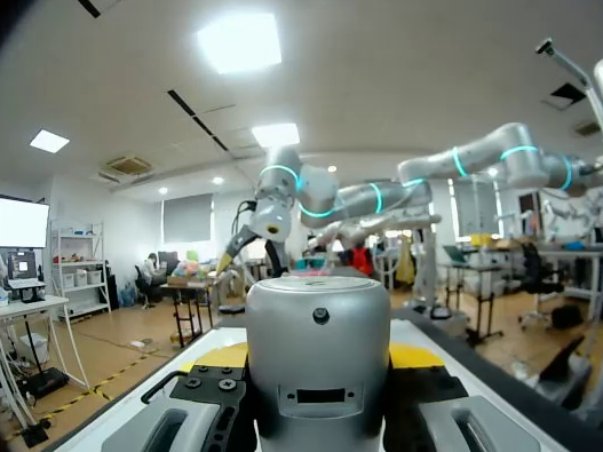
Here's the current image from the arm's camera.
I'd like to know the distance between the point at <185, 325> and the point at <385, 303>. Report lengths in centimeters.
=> 321.6
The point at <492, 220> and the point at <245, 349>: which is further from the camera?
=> point at <492, 220>
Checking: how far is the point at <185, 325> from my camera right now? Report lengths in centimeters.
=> 264.4
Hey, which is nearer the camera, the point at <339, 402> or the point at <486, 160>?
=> point at <339, 402>
